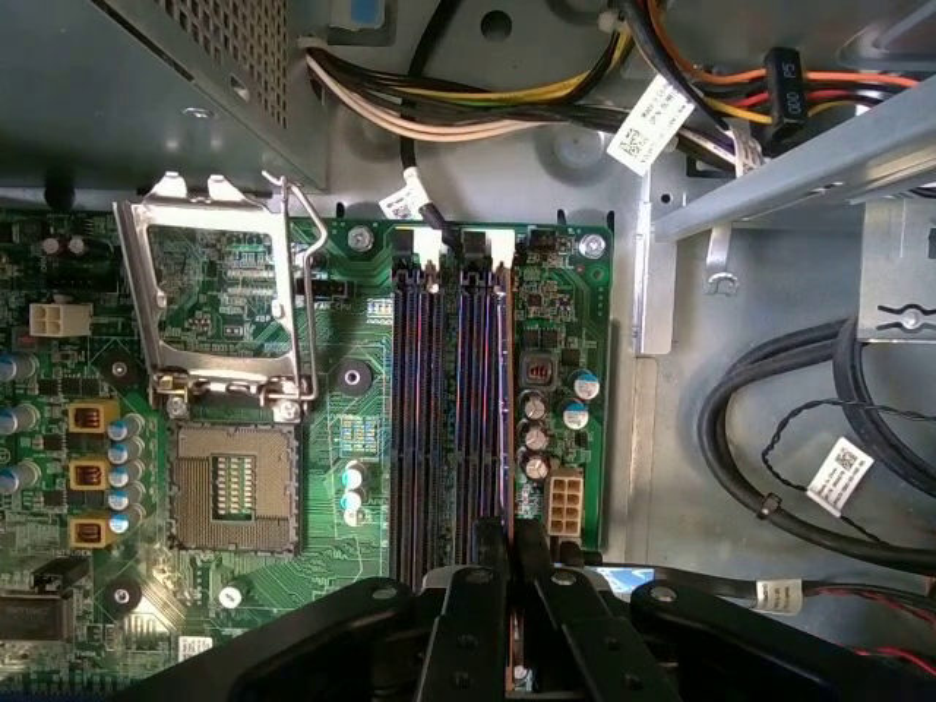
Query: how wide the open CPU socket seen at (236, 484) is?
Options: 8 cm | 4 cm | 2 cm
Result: 4 cm
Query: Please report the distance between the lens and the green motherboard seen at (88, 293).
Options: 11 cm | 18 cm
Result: 18 cm
